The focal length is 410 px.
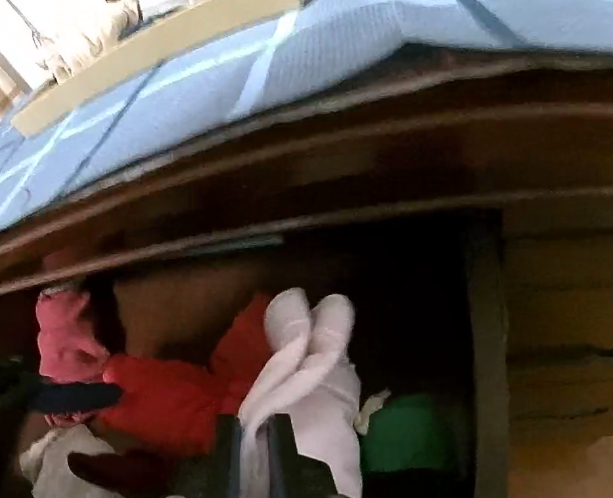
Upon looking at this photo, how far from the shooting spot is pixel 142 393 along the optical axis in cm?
21.5

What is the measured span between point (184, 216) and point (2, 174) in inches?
10.43

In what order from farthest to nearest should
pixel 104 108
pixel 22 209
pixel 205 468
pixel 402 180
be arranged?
pixel 104 108, pixel 22 209, pixel 402 180, pixel 205 468

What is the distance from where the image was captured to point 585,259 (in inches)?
8.36

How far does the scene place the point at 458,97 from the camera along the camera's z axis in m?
0.123

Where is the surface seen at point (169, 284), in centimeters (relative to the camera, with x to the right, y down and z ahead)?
(-11.7, 2.9, 33.0)

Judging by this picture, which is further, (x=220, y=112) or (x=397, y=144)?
(x=220, y=112)

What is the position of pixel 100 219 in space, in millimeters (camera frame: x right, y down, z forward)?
(-97, -17, 174)

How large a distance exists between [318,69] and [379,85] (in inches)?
1.13

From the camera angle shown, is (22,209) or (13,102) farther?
(13,102)

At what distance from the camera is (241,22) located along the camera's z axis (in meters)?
0.243

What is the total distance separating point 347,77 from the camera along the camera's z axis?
0.129m

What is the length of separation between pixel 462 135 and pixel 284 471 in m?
0.113

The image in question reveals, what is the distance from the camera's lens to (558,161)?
0.125 m

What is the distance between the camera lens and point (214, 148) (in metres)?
0.150

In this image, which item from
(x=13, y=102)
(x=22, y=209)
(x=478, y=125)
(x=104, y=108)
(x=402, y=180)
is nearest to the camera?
(x=478, y=125)

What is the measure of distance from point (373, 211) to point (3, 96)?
1.501m

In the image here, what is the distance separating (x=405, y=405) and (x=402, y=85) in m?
0.134

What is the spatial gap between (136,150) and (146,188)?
22 mm

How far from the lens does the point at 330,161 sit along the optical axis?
0.140 metres

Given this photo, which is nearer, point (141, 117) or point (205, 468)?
point (205, 468)

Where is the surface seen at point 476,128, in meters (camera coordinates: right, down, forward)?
(0.056, -0.041, 0.120)

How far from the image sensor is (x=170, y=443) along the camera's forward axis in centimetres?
19.5
